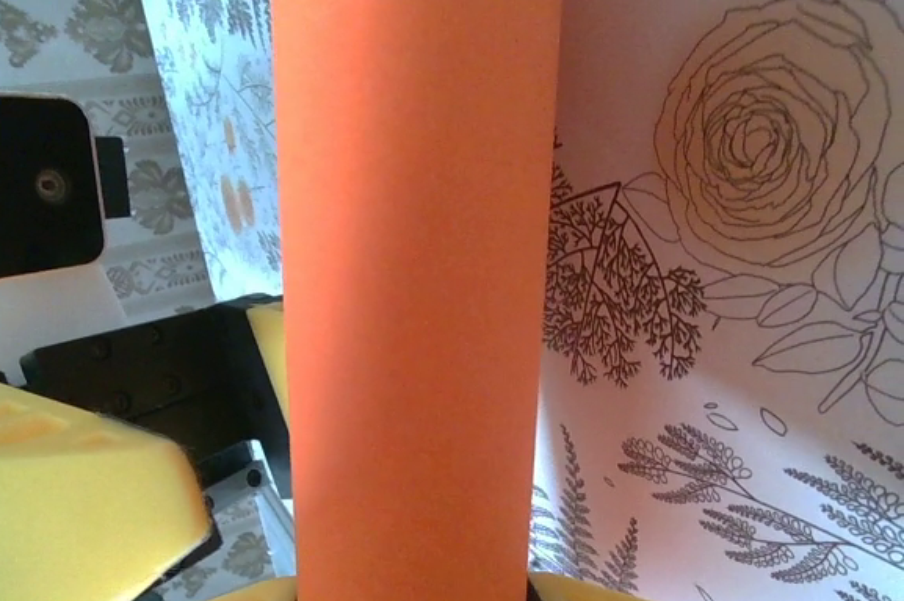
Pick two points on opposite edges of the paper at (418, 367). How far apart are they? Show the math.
Real size ≈ 2.8 cm
Opposite edges: (289, 367), (538, 367)
Size in the image = 538 − 289 = 249 px
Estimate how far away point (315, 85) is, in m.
0.06
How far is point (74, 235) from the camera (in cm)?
16.0
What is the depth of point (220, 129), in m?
0.37
